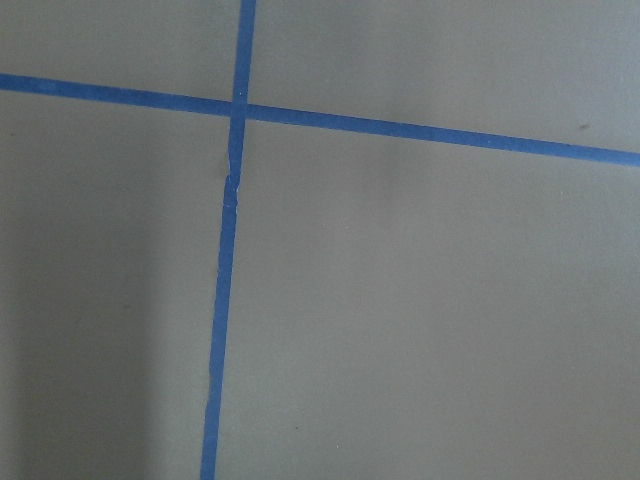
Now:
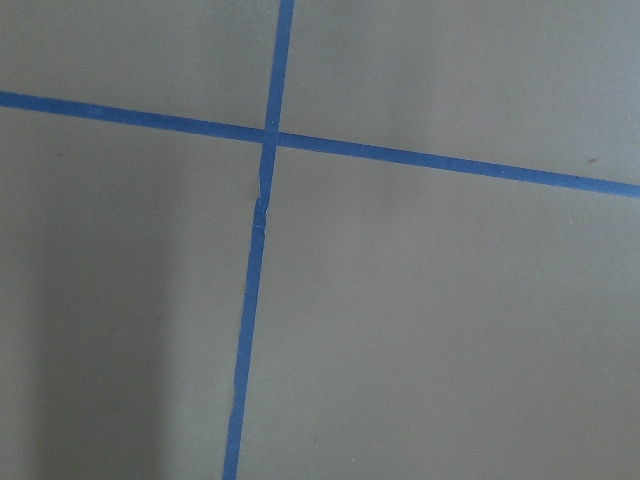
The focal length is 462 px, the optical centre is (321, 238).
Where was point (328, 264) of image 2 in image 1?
[305, 244]
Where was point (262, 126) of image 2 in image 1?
[229, 98]
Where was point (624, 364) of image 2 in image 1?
[619, 340]
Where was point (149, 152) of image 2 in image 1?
[108, 129]
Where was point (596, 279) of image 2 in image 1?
[589, 252]
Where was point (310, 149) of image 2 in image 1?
[282, 122]
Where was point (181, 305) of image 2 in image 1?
[150, 291]
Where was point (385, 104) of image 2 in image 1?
[361, 71]
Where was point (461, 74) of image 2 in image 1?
[442, 37]
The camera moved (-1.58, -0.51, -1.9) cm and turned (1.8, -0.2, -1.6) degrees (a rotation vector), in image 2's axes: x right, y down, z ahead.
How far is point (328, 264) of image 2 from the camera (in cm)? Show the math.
In image 1: (305, 244)
Lens distortion: small
Corrected for the turn = (305, 244) rotated by (-1.8, 0.2, 1.6) degrees = (306, 258)
Parallax in x = 306 - 328 = -22 px
Pixels from centre = 306 - 321 = -15 px
Depth = (focal length × move right - pixels from centre × move ahead) / parallax = (462 × (-1.58) - (-15) × (-1.9)) / (-22) = (-729.96 - 28.5) / (-22) = -758.46 / (-22) = 34.5 cm
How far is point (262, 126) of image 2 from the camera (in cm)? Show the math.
In image 1: (229, 98)
Lens distortion: small
Corrected for the turn = (229, 98) rotated by (-1.8, 0.2, 1.6) degrees = (235, 111)
Parallax in x = 235 - 262 = -27 px
Pixels from centre = 235 - 321 = -86 px
Depth = (focal length × move right - pixels from centre × move ahead) / parallax = (462 × (-1.58) - (-86) × (-1.9)) / (-27) = (-729.96 - 163.4) / (-27) = -893.36 / (-27) = 33.1 cm
